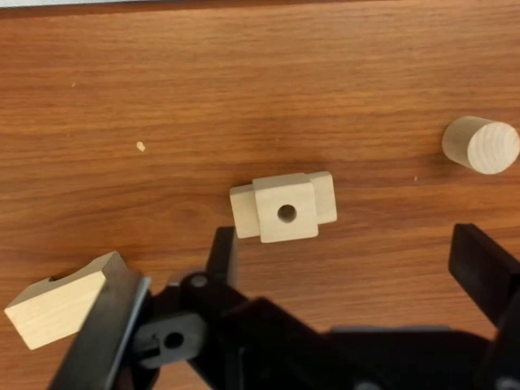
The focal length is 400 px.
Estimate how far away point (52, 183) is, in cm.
24.0
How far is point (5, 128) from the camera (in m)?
0.230
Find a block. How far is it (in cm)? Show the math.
Pixel: (481, 144)
Opposite edges: (475, 170), (486, 119)
Apparent size = sqrt((486 - 475)^2 + (170 - 119)^2) = 52 px
Actual size ≈ 2.8 cm
Depth = focal length * actual size / apparent size = 400 * 2.8 / 52 = 21.5 cm
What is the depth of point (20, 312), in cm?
22.9
